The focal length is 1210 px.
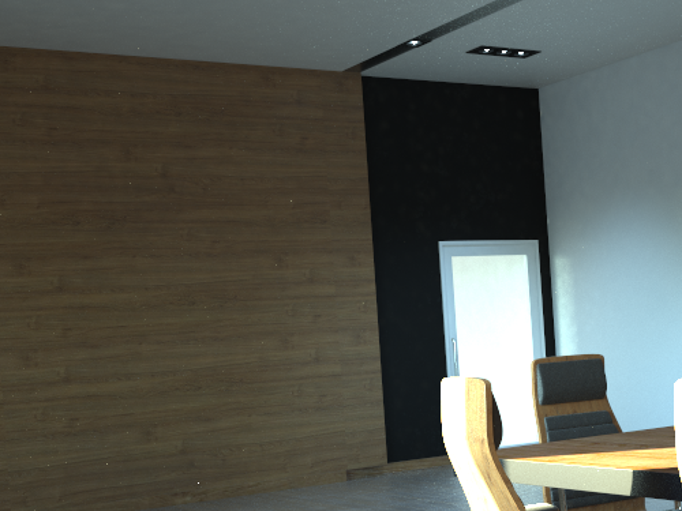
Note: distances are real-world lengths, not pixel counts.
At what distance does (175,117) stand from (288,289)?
5.71 feet

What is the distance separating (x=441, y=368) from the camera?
11.5 m

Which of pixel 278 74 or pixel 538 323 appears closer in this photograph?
pixel 278 74

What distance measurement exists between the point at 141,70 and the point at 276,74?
1.22 metres

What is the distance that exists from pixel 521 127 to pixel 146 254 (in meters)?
4.21

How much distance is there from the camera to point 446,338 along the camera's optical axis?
38.0 feet

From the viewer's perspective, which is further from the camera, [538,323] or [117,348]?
[538,323]

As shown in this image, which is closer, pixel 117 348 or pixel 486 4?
pixel 486 4

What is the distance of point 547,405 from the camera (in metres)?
5.24

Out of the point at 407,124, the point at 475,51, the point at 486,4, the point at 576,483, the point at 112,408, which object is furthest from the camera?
the point at 407,124

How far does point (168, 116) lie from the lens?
10.4 metres

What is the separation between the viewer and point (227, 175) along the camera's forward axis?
10.6 metres

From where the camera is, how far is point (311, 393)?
1074 cm

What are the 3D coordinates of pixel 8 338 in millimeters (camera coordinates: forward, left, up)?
(9577, 2543, -651)

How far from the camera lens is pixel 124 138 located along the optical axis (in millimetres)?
10175

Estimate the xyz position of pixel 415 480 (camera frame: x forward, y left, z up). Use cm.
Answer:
(1047, -65, -197)

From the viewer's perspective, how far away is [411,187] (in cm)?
1156

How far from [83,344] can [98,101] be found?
196 cm

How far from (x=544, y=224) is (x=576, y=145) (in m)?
0.90

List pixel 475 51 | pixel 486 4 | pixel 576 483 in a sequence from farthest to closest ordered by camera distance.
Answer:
pixel 475 51 > pixel 486 4 > pixel 576 483

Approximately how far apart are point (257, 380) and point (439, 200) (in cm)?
261

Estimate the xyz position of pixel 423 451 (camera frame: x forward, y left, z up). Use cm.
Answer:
(1135, -78, -186)

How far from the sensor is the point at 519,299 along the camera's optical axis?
39.6ft
